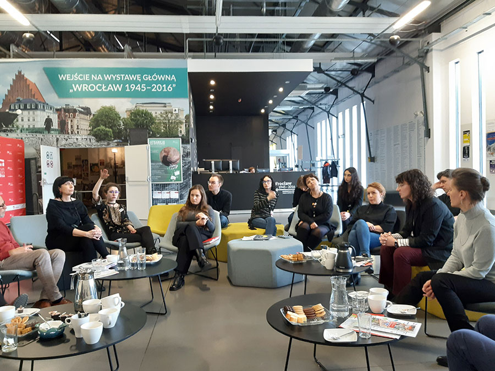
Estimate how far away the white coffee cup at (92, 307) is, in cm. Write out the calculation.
Edges: (82, 306), (101, 306)
Actual size: about 10.5 cm
Size in pixels = 101 - 82 = 19 px
Focal length: about 390 px
Depth = focal length * actual size / size in pixels = 390 * 10.5 / 19 = 215.5 cm
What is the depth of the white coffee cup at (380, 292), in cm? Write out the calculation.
Edges: (369, 289), (388, 294)
Actual size: about 11.7 cm
Size in pixels = sqrt((388 - 369)^2 + (294 - 289)^2) = 20 px
Depth = focal length * actual size / size in pixels = 390 * 11.7 / 20 = 228.2 cm
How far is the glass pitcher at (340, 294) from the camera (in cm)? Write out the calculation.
Edges: (339, 276), (339, 318)
Actual size: about 23.7 cm
Size in pixels = 318 - 276 = 42 px
Depth = focal length * actual size / size in pixels = 390 * 23.7 / 42 = 220.1 cm
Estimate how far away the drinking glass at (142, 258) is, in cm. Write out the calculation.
Edges: (141, 247), (141, 270)
Actual size: about 20.7 cm
Size in pixels = 270 - 247 = 23 px
Depth = focal length * actual size / size in pixels = 390 * 20.7 / 23 = 351.0 cm
